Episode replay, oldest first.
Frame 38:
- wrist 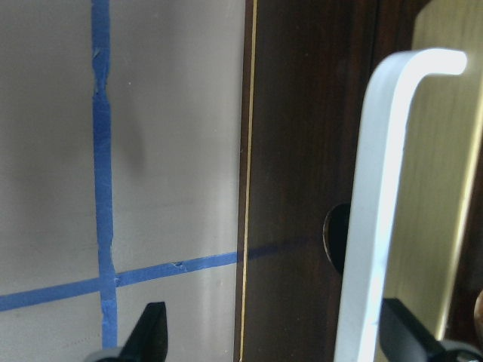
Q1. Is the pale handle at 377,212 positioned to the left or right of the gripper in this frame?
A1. Right.

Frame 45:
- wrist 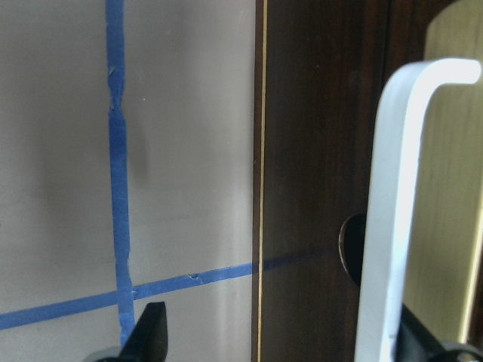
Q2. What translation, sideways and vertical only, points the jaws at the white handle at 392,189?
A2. Right 4.2 cm / up 5.8 cm.

